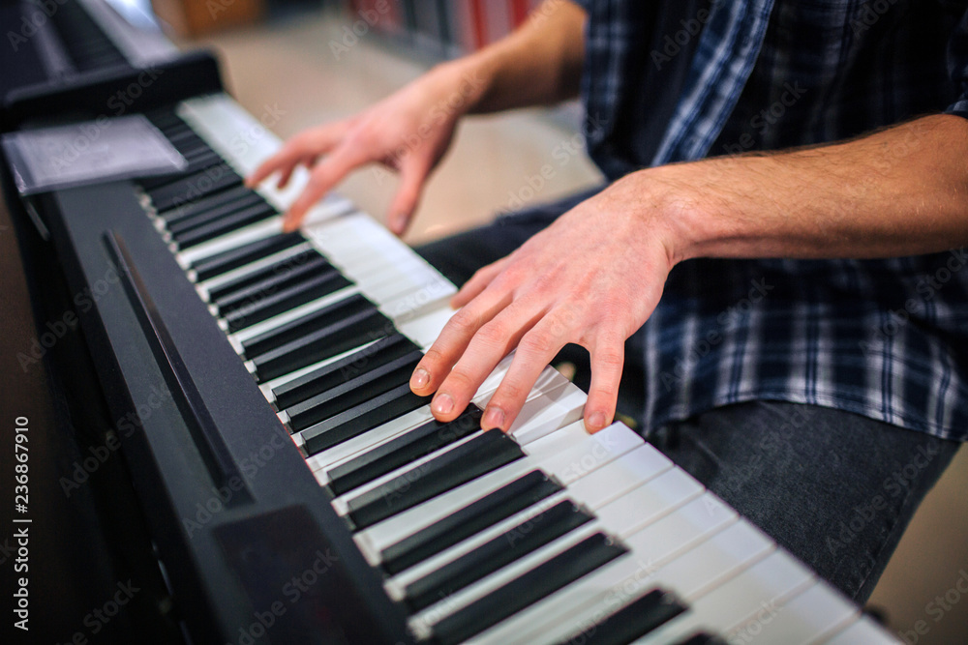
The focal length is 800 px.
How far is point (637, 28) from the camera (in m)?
0.632
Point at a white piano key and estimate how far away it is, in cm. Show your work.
Position in the image: (574, 494)
Edge pixels: (386, 583), (665, 457)
Size in the image = sqrt((665 - 386)**2 + (583 - 457)**2) = 306 px
True size ~ 13.9 cm
Depth = focal length * true size / size in the image = 800 * 13.9 / 306 = 36.3 cm
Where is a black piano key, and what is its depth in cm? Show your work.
Position in the image: (495, 555)
Edge pixels: (406, 601), (582, 511)
Size in the image = sqrt((582 - 406)**2 + (601 - 511)**2) = 198 px
True size ~ 8.4 cm
Depth = focal length * true size / size in the image = 800 * 8.4 / 198 = 33.9 cm
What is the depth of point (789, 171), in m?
0.457
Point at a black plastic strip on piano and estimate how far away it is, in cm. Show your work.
Position in the image: (176, 374)
Edge pixels: (108, 233), (238, 502)
Size in the image = sqrt((238 - 108)**2 + (502 - 233)**2) = 299 px
True size ~ 16.0 cm
Depth = focal length * true size / size in the image = 800 * 16.0 / 299 = 42.8 cm
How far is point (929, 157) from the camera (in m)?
0.438
